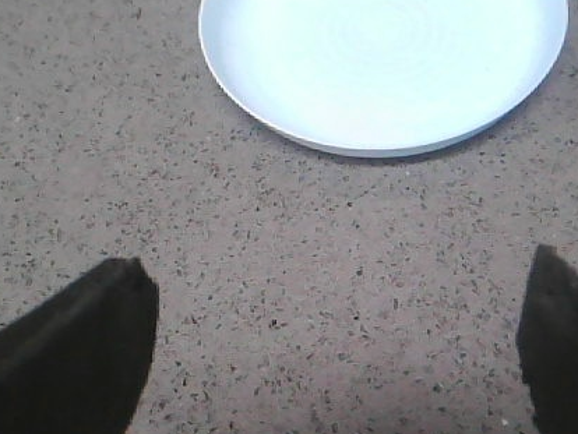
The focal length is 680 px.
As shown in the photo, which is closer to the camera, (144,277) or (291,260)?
(144,277)

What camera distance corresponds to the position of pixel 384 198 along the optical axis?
303 mm

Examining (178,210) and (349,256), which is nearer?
(349,256)

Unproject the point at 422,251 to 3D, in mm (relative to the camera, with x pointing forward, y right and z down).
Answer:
(287, 56, 15)

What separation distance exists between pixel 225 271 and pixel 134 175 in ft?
0.230

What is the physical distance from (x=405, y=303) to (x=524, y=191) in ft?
0.244

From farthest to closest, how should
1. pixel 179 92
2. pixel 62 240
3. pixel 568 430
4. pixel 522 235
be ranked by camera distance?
pixel 179 92
pixel 62 240
pixel 522 235
pixel 568 430

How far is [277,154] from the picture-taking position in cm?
32.4

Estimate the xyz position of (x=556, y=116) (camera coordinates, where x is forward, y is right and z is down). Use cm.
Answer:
(31.3, 12.6, -4.7)

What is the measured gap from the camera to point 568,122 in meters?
0.310

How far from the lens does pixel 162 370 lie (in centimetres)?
27.8

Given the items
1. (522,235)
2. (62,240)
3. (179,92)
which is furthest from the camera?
(179,92)

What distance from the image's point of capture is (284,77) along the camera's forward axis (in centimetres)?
34.5

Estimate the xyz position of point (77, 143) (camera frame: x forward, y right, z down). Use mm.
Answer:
(342, -103, -37)

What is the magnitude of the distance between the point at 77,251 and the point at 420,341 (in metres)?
0.153

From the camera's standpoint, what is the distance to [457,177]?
11.94 inches

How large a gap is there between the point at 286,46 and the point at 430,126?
0.093m

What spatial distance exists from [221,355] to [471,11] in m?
0.217

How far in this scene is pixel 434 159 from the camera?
310 mm

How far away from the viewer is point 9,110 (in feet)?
1.175

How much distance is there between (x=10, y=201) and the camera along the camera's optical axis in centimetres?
32.9

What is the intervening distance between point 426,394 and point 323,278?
2.42 inches
